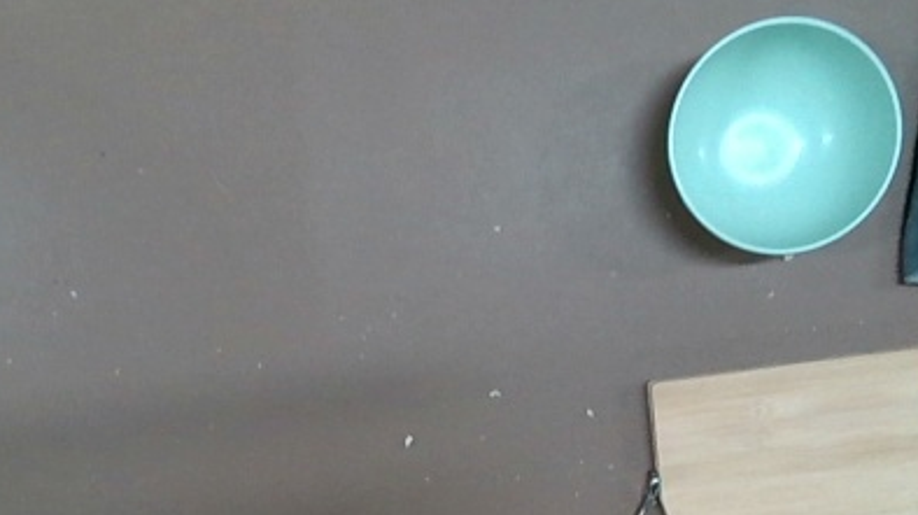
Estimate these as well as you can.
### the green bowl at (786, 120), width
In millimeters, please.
around 131 mm

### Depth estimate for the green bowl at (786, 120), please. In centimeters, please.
around 55.5 cm

